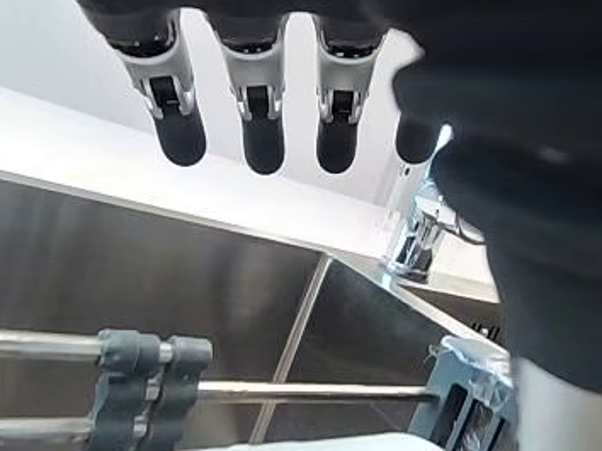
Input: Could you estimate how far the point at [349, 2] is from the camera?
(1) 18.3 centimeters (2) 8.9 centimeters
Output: 2
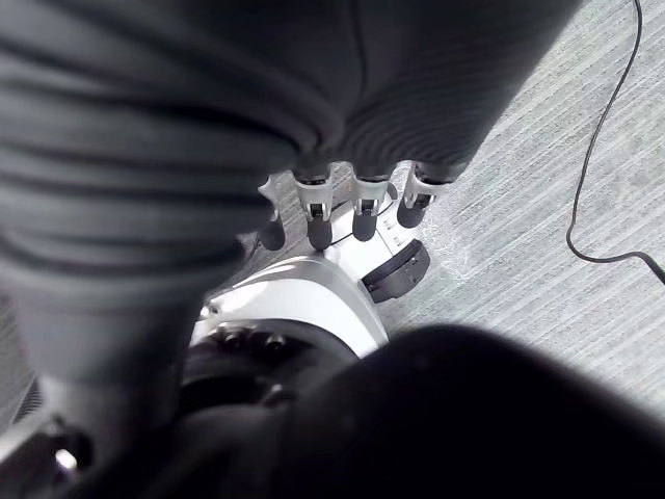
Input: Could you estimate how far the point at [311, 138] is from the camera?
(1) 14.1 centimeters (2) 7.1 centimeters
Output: 2
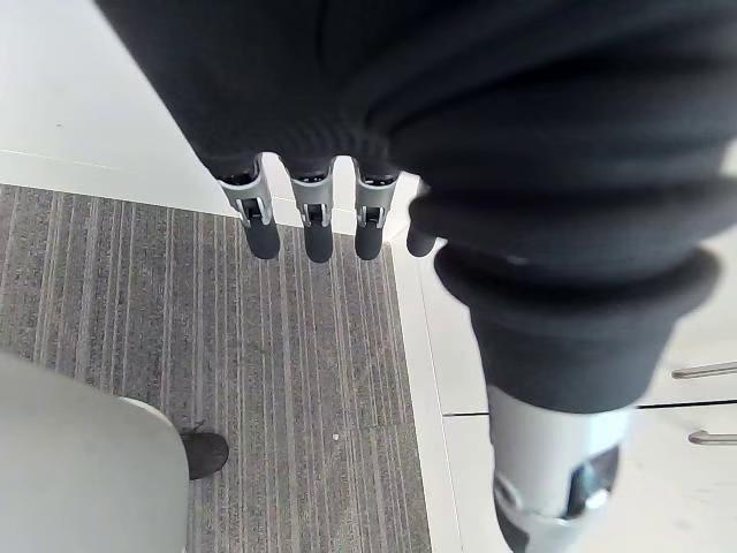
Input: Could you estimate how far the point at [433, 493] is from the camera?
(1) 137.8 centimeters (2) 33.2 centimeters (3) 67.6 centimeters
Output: 3
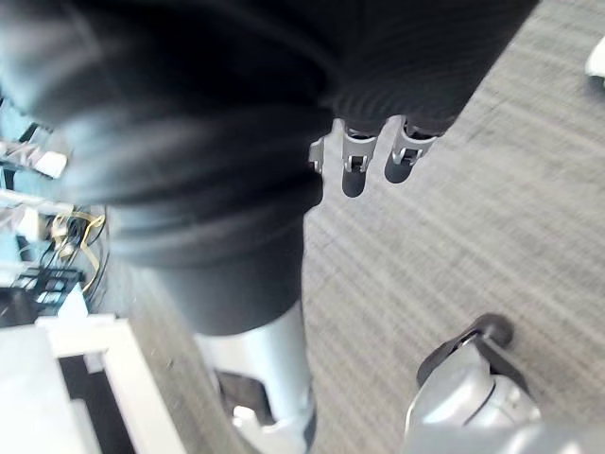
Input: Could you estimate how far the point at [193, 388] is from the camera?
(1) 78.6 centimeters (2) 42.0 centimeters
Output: 1
